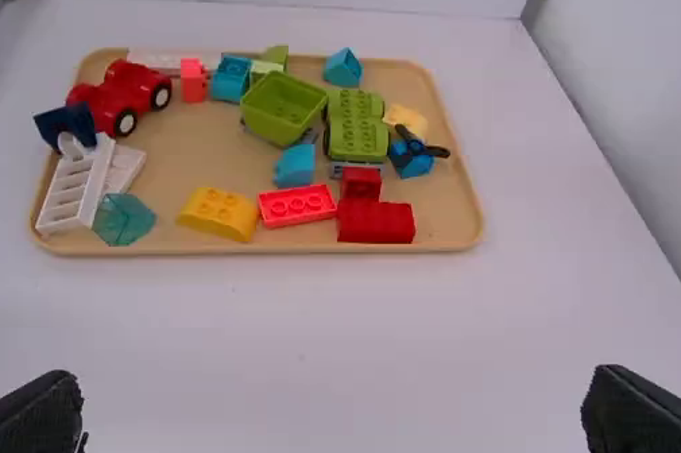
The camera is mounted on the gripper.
* **the yellow block at 219,212 longest dimension:** 6 cm
* **the red block at 366,221 breadth:** 4 cm
* **width of the yellow block at 219,212:** 4 cm
* **real length of the red block at 366,221:** 6 cm
